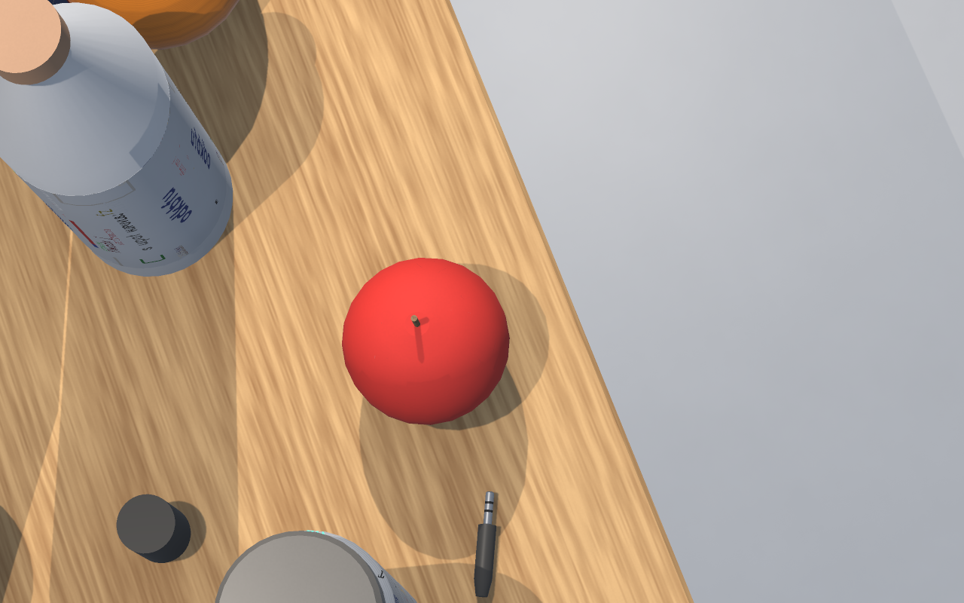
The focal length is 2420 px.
Query: What is the distance between pixel 745,212 and the plug at 485,550, measured point to point?
Result: ~0.94 m
Query: checking depth order, pixel 919,456 or the plug at 485,550 nearer the camera?
Result: the plug at 485,550
Query: What's the camera depth reading for the cap at 153,528?
Result: ~0.98 m
Query: Identify the one closer to the camera: the bottle at 108,138 or pixel 908,52.
Result: the bottle at 108,138
Query: Compute the depth of pixel 946,485 in camera coordinates.
Result: ~1.83 m
Query: How far from the camera would you say pixel 620,50 is?
Result: ~1.93 m
Query: From this vantage point, how far off is pixel 379,387?
Result: ~0.97 m
Query: How far from the camera would you say pixel 745,212 is?
Result: ~1.89 m
